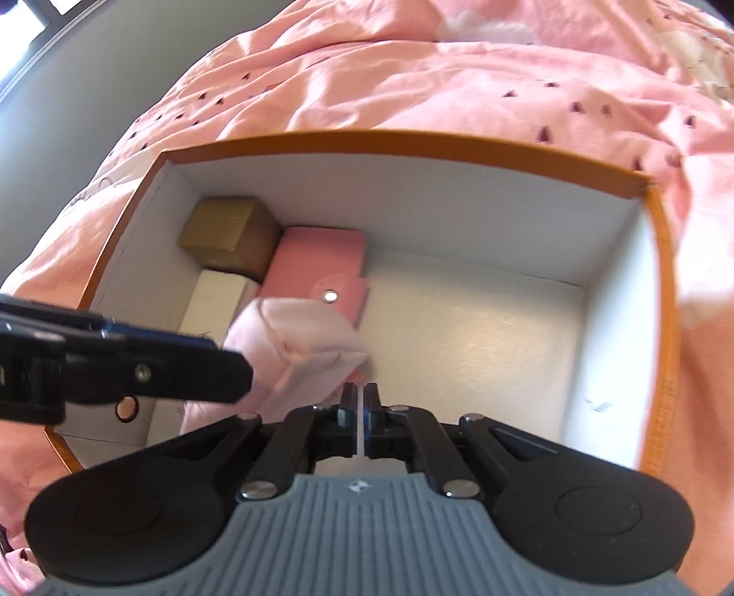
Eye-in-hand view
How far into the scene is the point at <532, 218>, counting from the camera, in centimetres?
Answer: 16.0
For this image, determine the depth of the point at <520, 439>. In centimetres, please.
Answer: 7.5
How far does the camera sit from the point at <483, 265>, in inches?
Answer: 8.8
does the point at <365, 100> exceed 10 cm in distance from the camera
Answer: yes
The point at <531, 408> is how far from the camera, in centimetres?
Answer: 18.7
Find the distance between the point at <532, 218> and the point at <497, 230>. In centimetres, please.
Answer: 2.5
